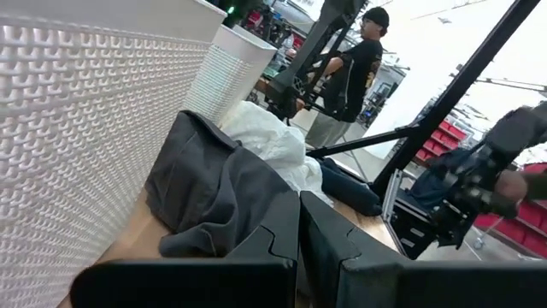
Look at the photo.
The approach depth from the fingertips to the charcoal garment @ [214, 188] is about 17 centimeters.
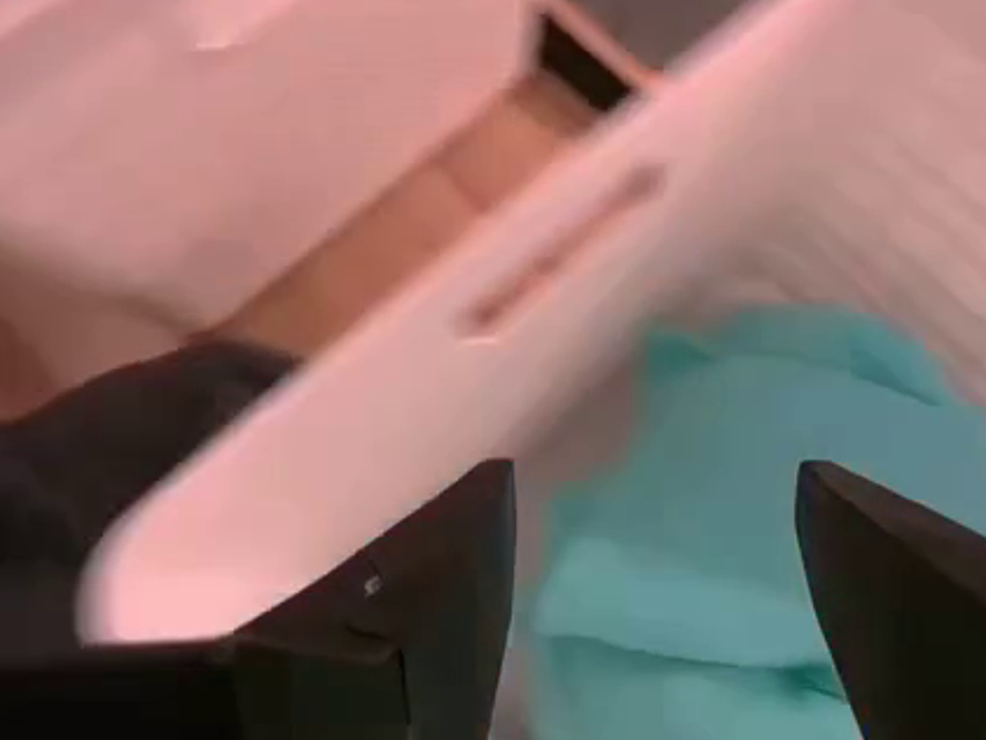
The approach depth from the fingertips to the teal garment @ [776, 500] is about 16 centimeters.
